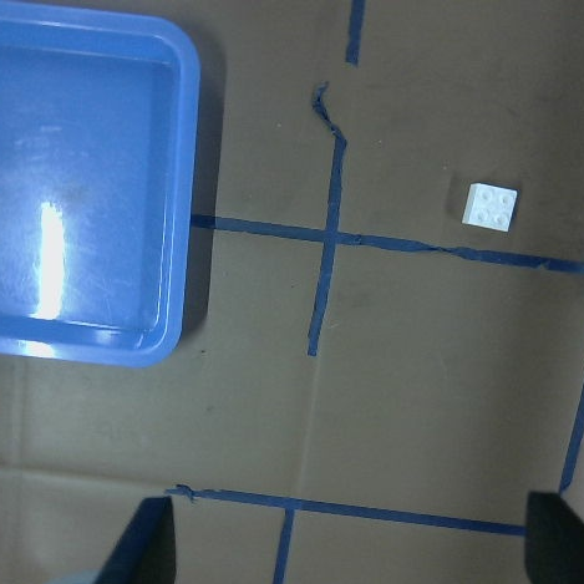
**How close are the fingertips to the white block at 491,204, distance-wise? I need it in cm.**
34.0

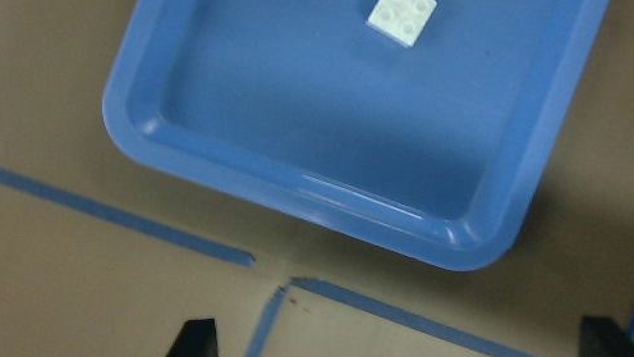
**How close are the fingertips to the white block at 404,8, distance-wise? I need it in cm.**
25.6

